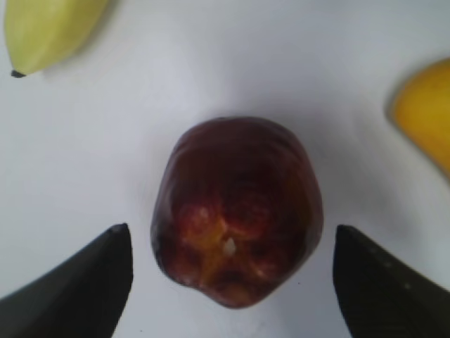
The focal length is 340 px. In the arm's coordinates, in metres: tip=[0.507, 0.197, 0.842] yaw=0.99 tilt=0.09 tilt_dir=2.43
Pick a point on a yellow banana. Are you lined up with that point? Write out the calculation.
Yellow banana: pixel (44, 29)
Going straight down, the gripper lands at: (233, 252)
Gap right in the picture ≈ -0.076 m
Gap up in the picture ≈ 0.076 m
Picture right, in the arm's axes = (cos(yaw), sin(yaw)) = (cos(0.99), sin(0.99)) = (0.549, 0.836)
Picture up, in the arm's axes = (-sin(yaw), cos(yaw)) = (-0.836, 0.549)
Move = gap right · picture right + gap up · picture up = -0.076 · (0.549, 0.836) + 0.076 · (-0.836, 0.549) = (-0.105, -0.022) m
Goal = tip + move = (0.507, 0.197) + (-0.105, -0.022) = (0.402, 0.175) m
Length of the move = √((-0.105)² + (-0.022)²) = 0.107 m
Lined up (within 0.02 m)? 0.107 ≥ 0.02, so no
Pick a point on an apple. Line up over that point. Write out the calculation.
Apple: pixel (238, 222)
Going straight down, the gripper lands at: (233, 252)
Gap right in the picture ≈ 0.001 m
Gap up in the picture ≈ 0.014 m
Picture right, in the arm's axes = (cos(yaw), sin(yaw)) = (cos(0.99), sin(0.99)) = (0.549, 0.836)
Picture up, in the arm's axes = (-sin(yaw), cos(yaw)) = (-0.836, 0.549)
Move = gap right · picture right + gap up · picture up = 0.001 · (0.549, 0.836) + 0.014 · (-0.836, 0.549) = (-0.011, 0.009) m
Goal = tip + move = (0.507, 0.197) + (-0.011, 0.009) = (0.496, 0.206) m
Length of the move = √((-0.011)² + 0.009²) = 0.014 m
Lined up before the move (within 0.02 m)? 0.014 < 0.02, so yes
